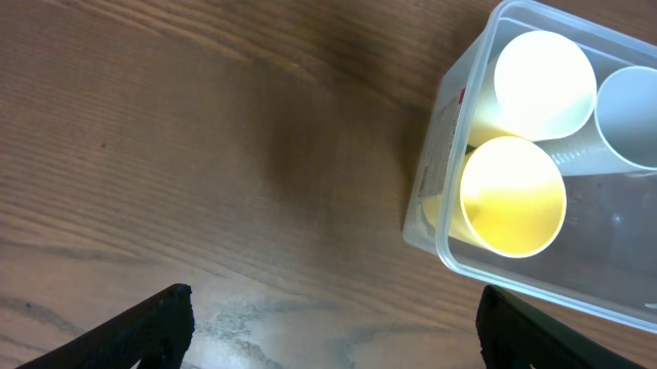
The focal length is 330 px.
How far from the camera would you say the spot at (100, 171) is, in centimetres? 26
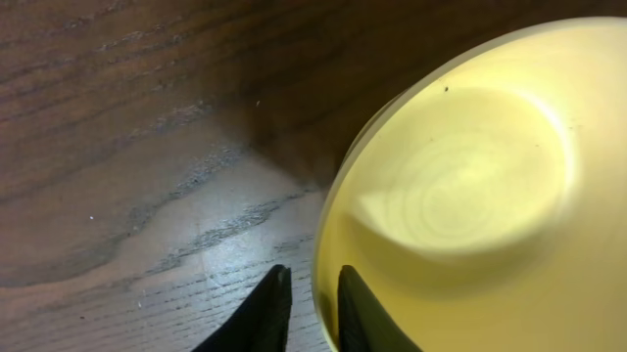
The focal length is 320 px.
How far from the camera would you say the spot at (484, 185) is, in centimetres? 12
